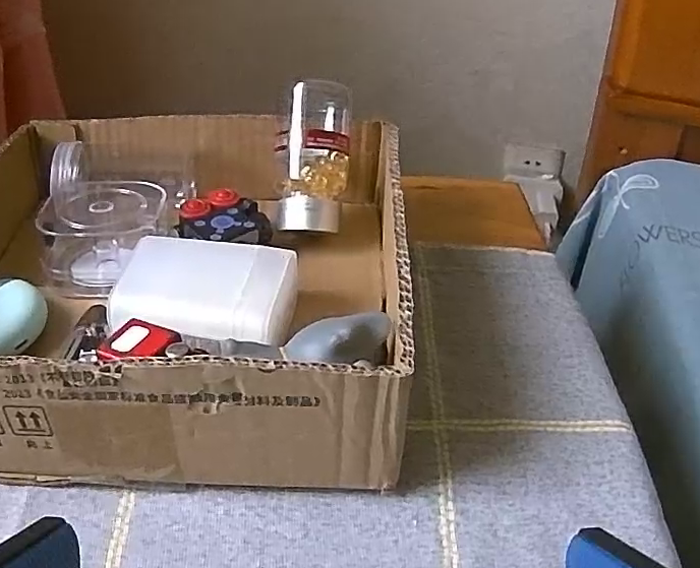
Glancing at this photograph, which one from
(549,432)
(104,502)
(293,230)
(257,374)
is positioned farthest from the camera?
(293,230)

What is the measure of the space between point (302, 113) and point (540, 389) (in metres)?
0.217

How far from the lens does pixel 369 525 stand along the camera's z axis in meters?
0.331

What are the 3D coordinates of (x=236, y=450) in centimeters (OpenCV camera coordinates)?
(-4.9, 7.1, 31.8)

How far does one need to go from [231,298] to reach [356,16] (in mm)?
732

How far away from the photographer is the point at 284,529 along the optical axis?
32.6 cm

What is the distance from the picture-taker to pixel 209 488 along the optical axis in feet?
1.120

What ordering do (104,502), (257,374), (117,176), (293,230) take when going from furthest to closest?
(117,176), (293,230), (104,502), (257,374)

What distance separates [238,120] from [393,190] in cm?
13.2

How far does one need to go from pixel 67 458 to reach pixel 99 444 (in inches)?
0.82

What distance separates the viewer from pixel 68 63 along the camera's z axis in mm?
1016

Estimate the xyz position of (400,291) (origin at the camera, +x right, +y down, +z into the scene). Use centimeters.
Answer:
(2.3, 0.3, 34.5)

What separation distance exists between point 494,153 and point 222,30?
0.432 meters

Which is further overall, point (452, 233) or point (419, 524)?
point (452, 233)

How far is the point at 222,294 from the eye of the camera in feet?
1.181

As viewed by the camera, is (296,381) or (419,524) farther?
(419,524)

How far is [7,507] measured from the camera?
1.048 feet

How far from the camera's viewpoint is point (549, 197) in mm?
1085

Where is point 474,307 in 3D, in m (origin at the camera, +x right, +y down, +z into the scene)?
(0.076, 0.014, 0.462)

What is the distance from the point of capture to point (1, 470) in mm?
326

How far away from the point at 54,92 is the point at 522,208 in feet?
1.940

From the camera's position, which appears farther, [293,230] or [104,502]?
[293,230]

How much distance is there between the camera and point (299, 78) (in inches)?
40.99
